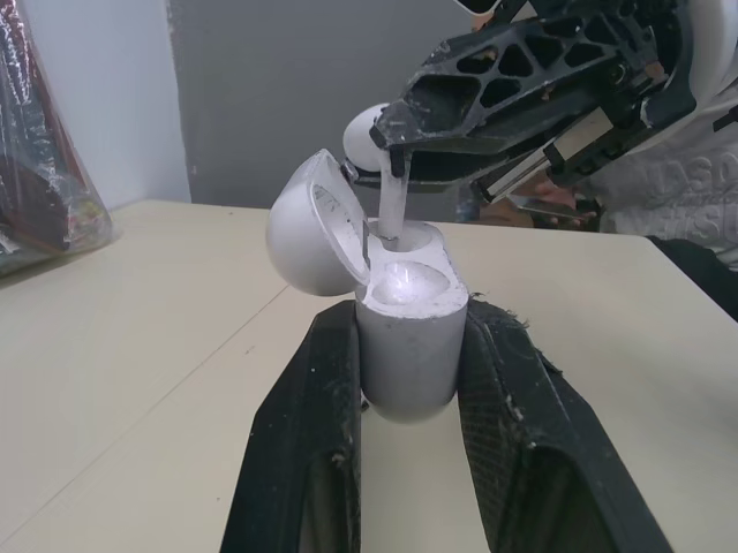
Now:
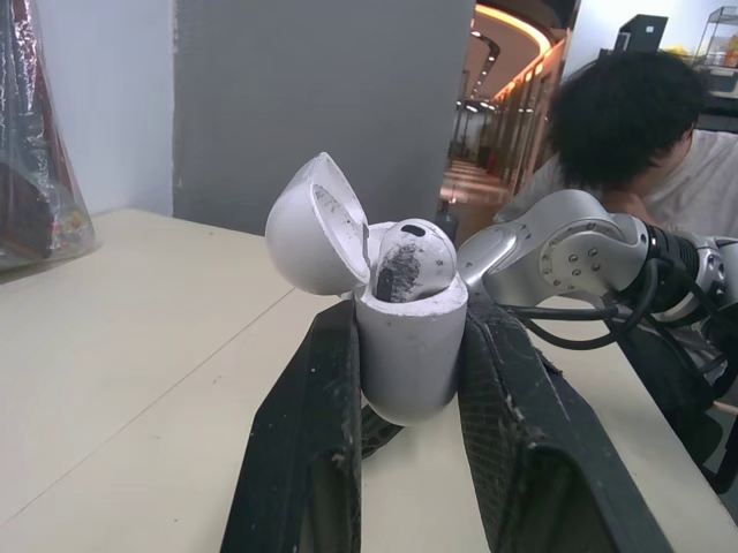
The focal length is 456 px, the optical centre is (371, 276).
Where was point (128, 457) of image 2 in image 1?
[160, 439]
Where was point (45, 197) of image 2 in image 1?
[55, 189]
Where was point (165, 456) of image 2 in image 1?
[199, 434]
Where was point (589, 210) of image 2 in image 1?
moved
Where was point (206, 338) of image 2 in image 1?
[234, 312]
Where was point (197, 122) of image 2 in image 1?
[203, 103]
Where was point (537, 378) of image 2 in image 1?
on the gripper
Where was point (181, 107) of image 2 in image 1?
[185, 89]
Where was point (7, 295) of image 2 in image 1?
[29, 291]
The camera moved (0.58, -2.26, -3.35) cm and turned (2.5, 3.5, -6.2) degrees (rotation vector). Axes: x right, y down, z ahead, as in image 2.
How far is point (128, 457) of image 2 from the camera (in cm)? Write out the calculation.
In image 1: (160, 439)
Lens distortion: small
With the camera's turn undone = (160, 439) rotated by (-2.5, -3.5, 6.2) degrees = (103, 441)
Disparity in x = 103 - 128 = -25 px
Pixels from centre = 103 - 371 = -268 px
Depth = (focal length · move right - pixels from centre · move ahead) / disparity = (456 · 0.58 - (-268) · (-3.35)) / (-25) = (264.48 - 897.8) / (-25) = -633.32 / (-25) = 25.3 cm
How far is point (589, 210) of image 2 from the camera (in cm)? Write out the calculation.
In image 1: it moved, so can't triangulate
Estimated depth ≈ 27.1 cm
